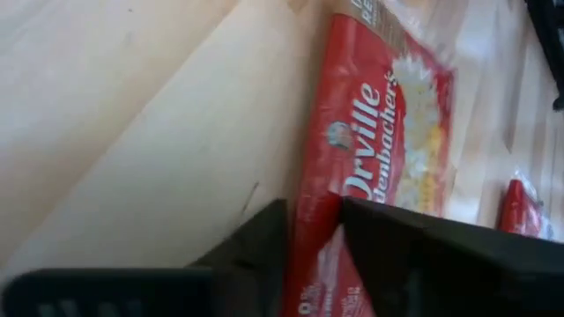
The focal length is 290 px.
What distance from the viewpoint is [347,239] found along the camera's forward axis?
3.62 inches

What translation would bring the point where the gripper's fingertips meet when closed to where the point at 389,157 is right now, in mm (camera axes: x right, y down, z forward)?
(32, -21, 6)

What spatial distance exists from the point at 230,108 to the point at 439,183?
0.13 meters

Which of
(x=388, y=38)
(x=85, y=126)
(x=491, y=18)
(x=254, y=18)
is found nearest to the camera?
(x=85, y=126)

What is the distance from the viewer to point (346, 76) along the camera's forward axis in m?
0.10

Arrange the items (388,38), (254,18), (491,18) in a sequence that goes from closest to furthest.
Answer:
1. (254,18)
2. (388,38)
3. (491,18)

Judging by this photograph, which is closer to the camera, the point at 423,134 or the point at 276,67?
the point at 276,67

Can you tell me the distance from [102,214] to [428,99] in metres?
0.14

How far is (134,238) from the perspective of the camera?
0.07 meters

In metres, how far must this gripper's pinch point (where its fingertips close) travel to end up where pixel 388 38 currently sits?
0.08

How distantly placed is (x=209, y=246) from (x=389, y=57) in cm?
10.1

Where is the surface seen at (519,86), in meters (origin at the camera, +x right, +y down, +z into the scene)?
(0.198, -0.063, 0.238)

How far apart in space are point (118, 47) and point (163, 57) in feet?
0.03

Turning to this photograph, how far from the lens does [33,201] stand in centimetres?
6.0

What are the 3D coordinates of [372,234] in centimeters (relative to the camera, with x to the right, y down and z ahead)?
(2.3, 1.9, 7.4)

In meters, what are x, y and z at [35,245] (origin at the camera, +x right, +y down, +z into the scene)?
(-0.053, 0.018, 0.061)

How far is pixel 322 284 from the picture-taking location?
0.09 meters

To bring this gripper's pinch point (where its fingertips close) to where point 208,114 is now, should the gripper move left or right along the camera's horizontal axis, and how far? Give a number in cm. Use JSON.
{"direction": "left", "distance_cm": 3.2}

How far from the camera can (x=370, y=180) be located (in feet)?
0.36

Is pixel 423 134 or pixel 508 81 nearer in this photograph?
pixel 423 134

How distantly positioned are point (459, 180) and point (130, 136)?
7.22 inches

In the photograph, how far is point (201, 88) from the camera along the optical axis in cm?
7.9

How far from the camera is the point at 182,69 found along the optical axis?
0.08 metres

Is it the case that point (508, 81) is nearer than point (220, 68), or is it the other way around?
point (220, 68)

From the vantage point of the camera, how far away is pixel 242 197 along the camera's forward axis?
8.9cm

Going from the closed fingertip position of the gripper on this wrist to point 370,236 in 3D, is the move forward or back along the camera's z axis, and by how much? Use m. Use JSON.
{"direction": "back", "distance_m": 0.035}

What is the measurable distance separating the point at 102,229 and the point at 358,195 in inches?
3.13
